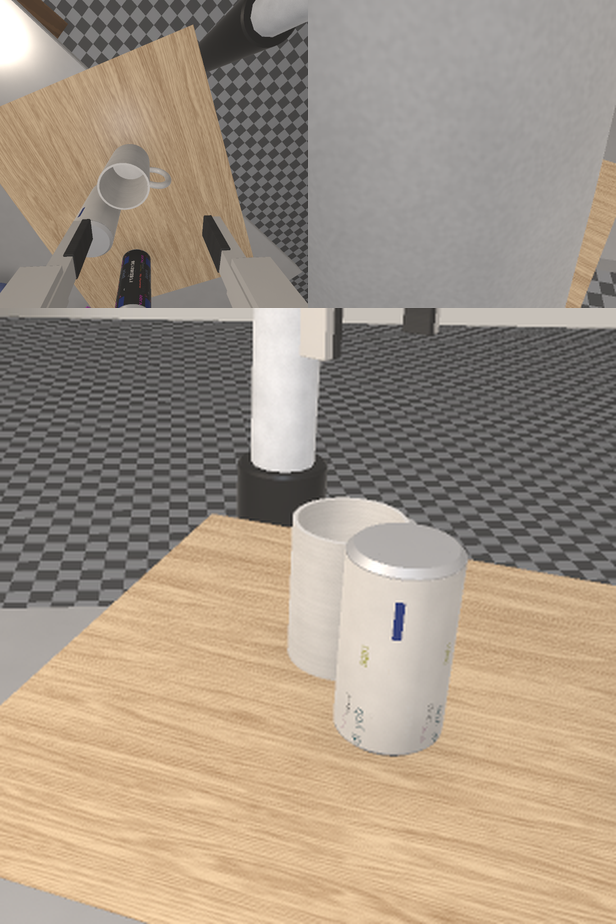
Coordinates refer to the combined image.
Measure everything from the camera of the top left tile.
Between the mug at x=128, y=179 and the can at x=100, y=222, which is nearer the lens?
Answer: can
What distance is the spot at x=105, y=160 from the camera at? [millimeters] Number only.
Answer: 344
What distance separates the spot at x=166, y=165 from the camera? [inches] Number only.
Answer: 13.8
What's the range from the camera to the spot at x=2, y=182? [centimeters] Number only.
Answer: 35.2
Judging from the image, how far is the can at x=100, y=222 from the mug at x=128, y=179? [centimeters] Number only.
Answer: 11.7
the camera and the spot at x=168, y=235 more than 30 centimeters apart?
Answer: Yes.
